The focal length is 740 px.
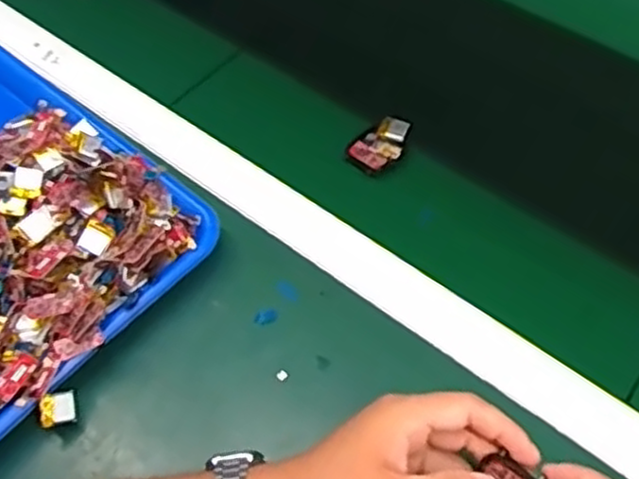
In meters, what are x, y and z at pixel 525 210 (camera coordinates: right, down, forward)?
(0.165, -0.024, 0.605)

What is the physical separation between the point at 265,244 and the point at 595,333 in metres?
0.281

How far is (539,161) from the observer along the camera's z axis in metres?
0.602

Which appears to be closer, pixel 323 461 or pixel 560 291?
pixel 323 461

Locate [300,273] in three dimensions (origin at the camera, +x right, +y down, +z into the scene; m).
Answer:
(-0.014, 0.024, 0.519)

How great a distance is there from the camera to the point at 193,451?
0.454 m

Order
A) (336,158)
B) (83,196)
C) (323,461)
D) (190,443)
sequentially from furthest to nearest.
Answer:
(336,158), (83,196), (190,443), (323,461)

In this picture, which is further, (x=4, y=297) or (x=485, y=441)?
(x=4, y=297)

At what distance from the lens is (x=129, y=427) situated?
18.12 inches

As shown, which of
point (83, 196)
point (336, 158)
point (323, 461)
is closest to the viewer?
point (323, 461)

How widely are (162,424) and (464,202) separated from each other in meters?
0.292

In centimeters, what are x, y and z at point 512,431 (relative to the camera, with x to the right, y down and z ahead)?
(10.0, 9.9, 39.2)

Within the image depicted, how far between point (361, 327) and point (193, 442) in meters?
0.131

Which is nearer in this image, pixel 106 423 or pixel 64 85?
pixel 106 423

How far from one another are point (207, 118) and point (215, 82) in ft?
0.103

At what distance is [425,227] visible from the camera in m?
0.596

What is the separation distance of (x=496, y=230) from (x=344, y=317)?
173 mm

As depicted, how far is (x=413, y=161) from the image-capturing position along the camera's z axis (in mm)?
585

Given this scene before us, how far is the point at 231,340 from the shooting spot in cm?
49.7

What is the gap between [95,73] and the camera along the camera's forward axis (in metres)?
0.640

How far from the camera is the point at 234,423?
1.523 feet

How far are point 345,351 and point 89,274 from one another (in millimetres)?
178

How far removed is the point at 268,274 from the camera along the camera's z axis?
0.520 m
